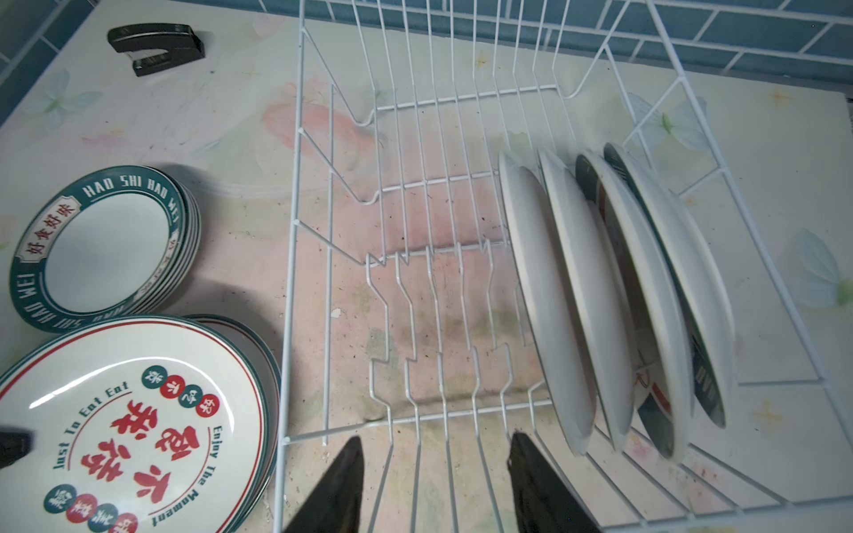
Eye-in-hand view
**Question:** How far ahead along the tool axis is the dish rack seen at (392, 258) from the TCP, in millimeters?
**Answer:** 251 millimeters.

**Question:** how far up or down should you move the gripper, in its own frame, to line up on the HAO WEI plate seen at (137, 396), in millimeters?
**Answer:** Down by 133 millimeters.

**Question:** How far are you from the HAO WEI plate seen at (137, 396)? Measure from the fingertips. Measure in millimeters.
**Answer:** 342 millimeters.

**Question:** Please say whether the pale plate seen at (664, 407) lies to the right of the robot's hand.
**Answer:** Yep.

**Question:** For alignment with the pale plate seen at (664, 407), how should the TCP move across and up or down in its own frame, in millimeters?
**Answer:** Right by 114 millimeters and down by 31 millimeters.

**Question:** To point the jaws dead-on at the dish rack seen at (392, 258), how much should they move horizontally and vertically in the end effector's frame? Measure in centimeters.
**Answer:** Left by 4 centimeters and down by 5 centimeters.

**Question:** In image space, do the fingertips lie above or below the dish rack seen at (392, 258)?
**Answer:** Below.

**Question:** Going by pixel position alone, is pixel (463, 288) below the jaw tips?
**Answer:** Nope.

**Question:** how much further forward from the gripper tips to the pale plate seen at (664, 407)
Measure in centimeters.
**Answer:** 4 centimeters.

